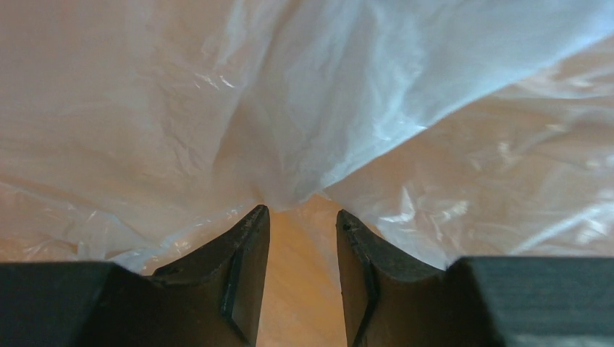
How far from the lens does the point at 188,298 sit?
0.048 meters

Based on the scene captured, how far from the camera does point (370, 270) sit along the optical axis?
0.251 ft

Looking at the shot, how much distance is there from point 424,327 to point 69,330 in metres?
0.045

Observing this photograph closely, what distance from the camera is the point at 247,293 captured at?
0.308 feet

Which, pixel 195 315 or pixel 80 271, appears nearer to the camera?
pixel 80 271

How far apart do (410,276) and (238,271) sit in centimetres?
4.3

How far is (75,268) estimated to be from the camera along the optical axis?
34 millimetres

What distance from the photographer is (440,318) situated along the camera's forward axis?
4.2 cm

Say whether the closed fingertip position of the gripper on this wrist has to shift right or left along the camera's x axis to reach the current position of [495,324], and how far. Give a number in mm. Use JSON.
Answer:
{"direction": "right", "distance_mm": 21}

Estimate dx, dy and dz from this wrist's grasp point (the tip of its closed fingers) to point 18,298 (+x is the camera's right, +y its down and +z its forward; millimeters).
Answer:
(-27, -5, -118)

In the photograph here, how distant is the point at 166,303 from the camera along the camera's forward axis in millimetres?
47

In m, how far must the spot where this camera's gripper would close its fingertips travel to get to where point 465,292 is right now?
0.116

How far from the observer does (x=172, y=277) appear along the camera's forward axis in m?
0.067

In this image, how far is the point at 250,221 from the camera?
12.0 cm

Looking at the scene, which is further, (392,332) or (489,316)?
(392,332)

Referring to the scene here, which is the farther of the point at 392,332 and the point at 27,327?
the point at 392,332

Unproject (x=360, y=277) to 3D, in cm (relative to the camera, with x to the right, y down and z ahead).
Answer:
(1.4, 2.7, 8.1)

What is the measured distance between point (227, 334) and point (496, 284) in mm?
61

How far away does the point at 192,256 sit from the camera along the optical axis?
0.088m

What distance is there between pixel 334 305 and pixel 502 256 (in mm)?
176

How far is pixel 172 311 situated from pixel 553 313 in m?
0.050

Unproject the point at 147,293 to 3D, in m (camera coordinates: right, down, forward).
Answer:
(-0.022, 0.016, 0.042)

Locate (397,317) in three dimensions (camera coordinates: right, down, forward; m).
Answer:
(0.016, 0.025, 0.055)
